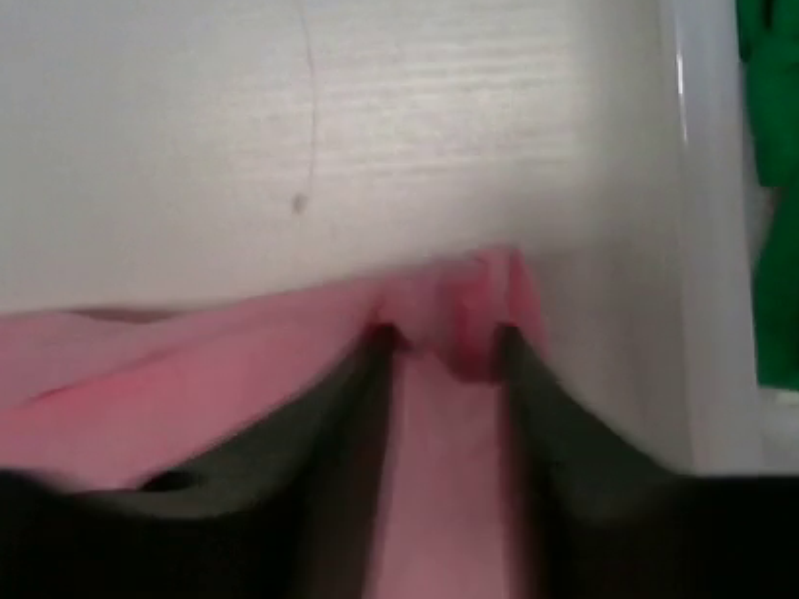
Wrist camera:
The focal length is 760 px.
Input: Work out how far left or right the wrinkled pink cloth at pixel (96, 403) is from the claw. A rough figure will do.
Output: 0.12 m left
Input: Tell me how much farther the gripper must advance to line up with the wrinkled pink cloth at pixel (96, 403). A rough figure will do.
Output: 0.04 m
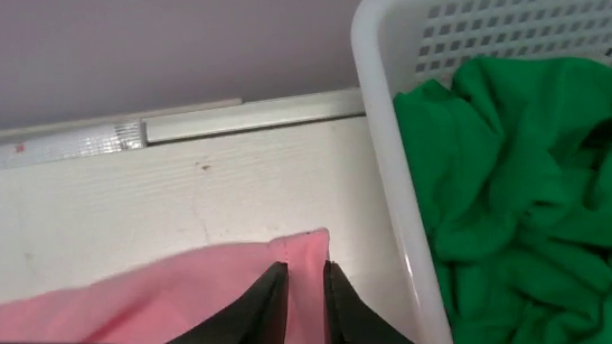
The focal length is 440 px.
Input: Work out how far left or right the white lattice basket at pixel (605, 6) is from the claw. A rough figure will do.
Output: 0.18 m right
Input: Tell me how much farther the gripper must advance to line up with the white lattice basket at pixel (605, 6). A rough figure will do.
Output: 0.20 m
